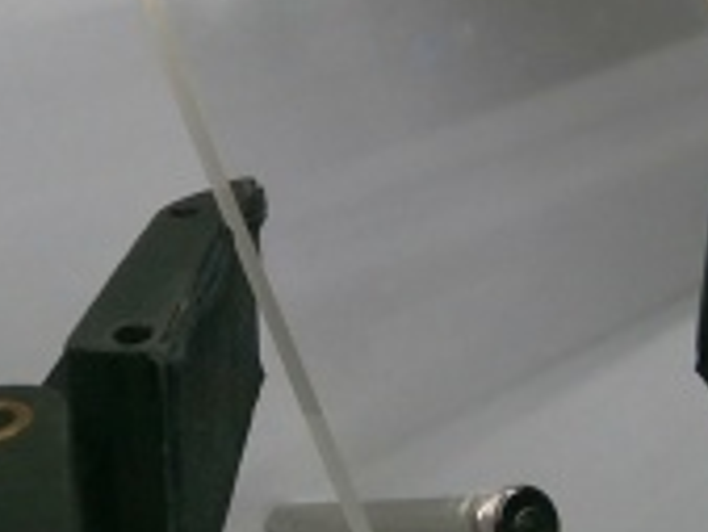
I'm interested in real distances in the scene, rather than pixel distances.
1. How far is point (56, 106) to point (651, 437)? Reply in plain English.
Roughly 13.4 cm.
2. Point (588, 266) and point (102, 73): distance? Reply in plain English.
roughly 11.0 cm
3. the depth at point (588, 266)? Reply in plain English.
Around 19.4 cm.
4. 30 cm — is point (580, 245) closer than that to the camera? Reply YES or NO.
YES.
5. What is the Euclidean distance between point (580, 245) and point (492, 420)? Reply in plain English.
4.8 cm
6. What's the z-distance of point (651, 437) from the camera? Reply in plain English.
17.8 cm.
